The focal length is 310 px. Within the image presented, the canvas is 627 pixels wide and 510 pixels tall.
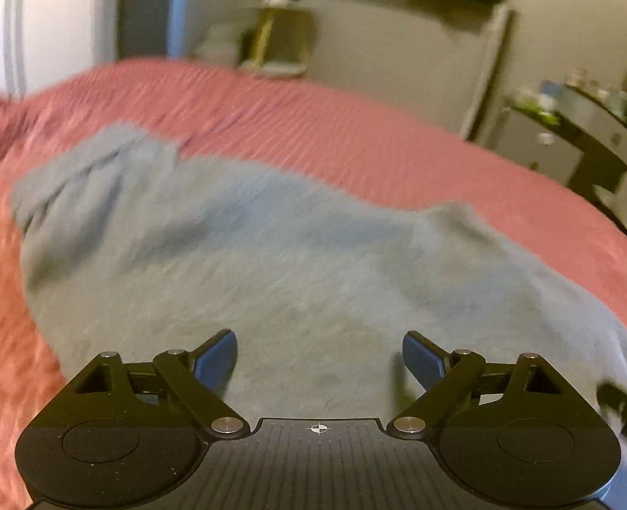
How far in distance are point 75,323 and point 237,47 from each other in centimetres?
197.1

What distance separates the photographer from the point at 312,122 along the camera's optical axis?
0.378 meters

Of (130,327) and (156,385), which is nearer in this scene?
(156,385)

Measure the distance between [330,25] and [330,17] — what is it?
0.054 metres

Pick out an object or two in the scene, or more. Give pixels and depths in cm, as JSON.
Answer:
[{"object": "pink ribbed bedspread", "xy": [357, 127], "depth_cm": 38.8}]

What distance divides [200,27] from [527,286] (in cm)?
266.1

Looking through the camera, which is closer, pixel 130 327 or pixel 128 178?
pixel 130 327

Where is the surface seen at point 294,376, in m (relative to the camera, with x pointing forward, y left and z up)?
(0.140, 0.010, -0.059)

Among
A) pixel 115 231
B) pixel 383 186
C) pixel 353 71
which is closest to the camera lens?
pixel 115 231

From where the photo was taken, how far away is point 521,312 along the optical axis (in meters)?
0.176

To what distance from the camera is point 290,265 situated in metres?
0.181

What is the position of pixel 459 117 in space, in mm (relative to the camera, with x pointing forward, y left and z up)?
(1392, -785, 748)

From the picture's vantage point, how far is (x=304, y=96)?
43.9 centimetres

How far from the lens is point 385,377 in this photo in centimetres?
14.6

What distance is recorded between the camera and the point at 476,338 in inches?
6.41

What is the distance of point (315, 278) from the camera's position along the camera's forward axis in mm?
178

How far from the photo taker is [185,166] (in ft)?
0.682

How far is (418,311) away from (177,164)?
195mm
